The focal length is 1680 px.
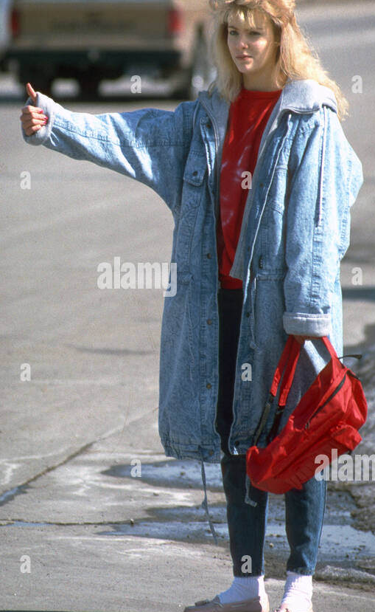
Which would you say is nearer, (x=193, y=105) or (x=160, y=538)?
(x=193, y=105)

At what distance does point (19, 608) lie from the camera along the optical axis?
14.8 ft

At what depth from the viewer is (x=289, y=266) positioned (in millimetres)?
4186

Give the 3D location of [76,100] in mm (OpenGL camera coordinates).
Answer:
(-1333, 2464, -20087)

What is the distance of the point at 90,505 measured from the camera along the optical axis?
5.54 metres

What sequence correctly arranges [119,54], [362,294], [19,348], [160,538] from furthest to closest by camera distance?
[119,54]
[362,294]
[19,348]
[160,538]

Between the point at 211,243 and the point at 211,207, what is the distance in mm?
90

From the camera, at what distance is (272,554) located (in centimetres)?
516

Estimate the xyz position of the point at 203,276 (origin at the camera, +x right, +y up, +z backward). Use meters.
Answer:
(0.04, 0.08, -4.31)

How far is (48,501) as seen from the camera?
5565mm

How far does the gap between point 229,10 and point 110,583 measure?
1634mm

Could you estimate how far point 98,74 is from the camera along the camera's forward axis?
64.2 feet

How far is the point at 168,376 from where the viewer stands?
4.39 m

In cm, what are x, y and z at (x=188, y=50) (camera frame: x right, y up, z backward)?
(2, 296, -1947)

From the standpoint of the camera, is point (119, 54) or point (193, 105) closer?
point (193, 105)

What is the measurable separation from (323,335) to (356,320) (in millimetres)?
4526

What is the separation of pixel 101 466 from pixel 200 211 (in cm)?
194

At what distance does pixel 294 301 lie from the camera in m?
4.18

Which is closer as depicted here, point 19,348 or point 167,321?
point 167,321

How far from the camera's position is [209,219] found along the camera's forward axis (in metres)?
4.30

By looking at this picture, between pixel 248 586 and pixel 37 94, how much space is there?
1413mm

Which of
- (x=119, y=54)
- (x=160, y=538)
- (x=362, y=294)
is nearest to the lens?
(x=160, y=538)

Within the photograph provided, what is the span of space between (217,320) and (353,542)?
1219 millimetres
